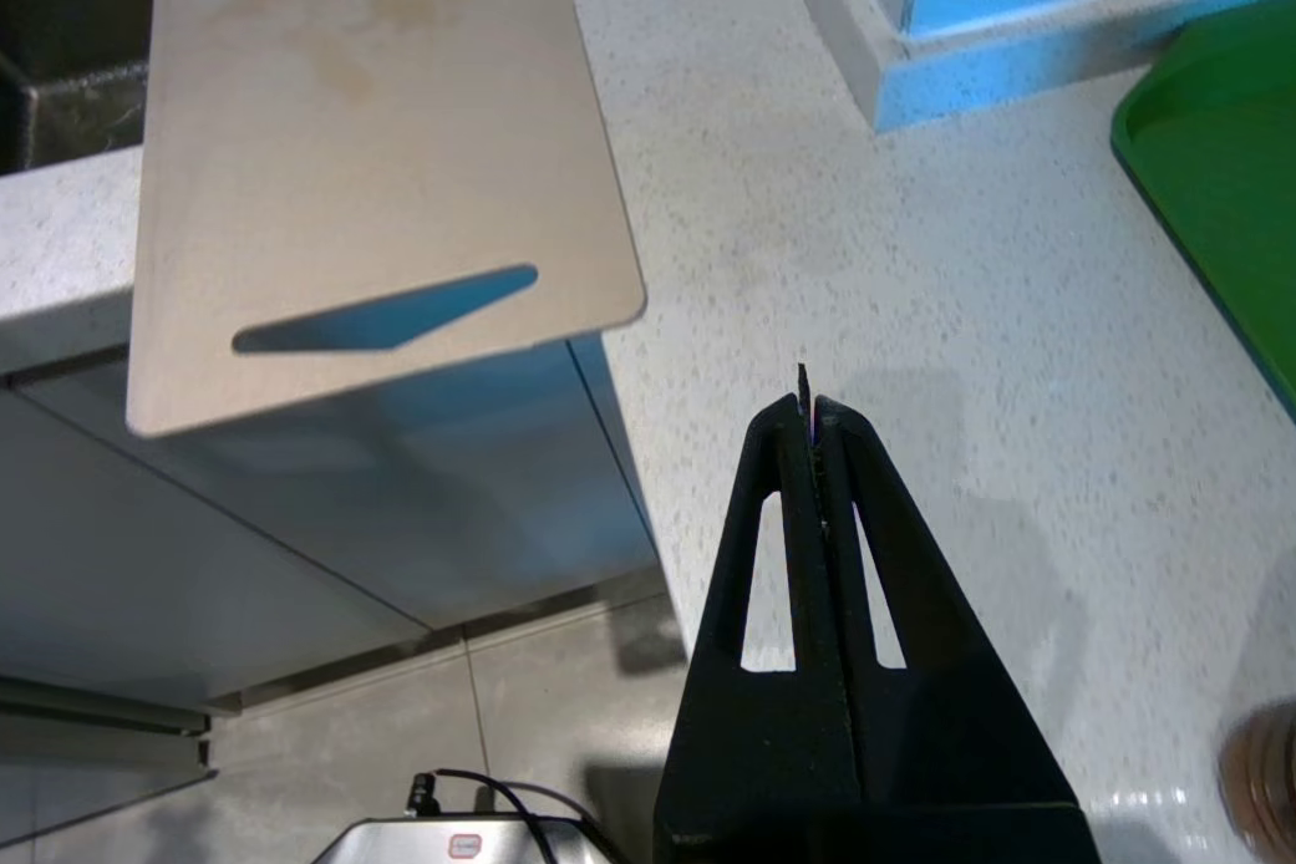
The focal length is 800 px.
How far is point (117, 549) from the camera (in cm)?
65.3
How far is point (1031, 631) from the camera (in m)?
0.328
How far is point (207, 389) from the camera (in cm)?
38.5
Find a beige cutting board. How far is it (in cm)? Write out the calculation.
Location: (380, 151)
Opposite edges: (141, 217), (625, 217)
Span in pixels = 625 - 141 = 484 px
Actual span ~ 26.6 cm
Distance = focal length * actual span / span in pixels = 800 * 26.6 / 484 = 44.0 cm
